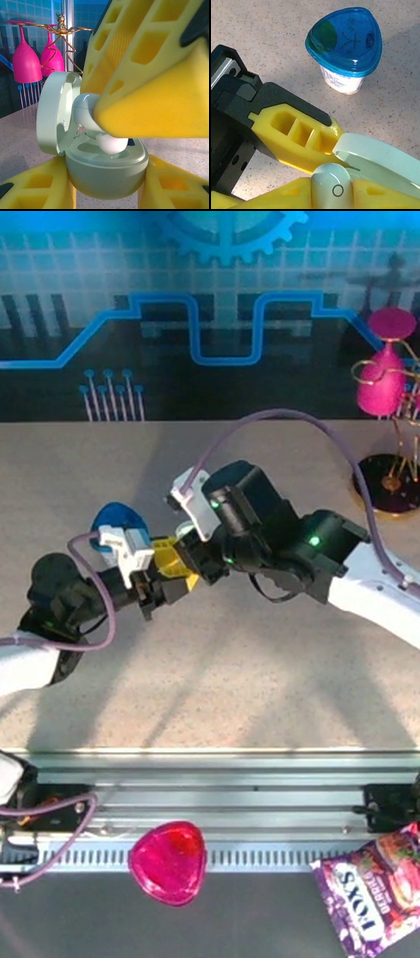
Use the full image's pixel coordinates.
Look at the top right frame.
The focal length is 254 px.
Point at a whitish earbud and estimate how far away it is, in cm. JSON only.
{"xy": [331, 192], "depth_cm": 8.6}
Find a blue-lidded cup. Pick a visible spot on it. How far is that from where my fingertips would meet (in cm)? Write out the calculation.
Where the fingertips would meet: at (333, 191), depth ≈ 9.3 cm
Blue-lidded cup: at (344, 44), depth ≈ 32.0 cm
Ahead = object depth − fingertip depth = 32.0 − 9.3 = 22.7 cm
Right of the fingertips ≈ 1.8 cm
Down from the fingertips ≈ -10.3 cm
Total distance = √(ahead² + right² + down²) = √(22.7² + 1.8² + (-10.3)²) = 25.0 cm
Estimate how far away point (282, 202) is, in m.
0.072
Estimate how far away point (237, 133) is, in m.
0.148
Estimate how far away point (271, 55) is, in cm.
43.2
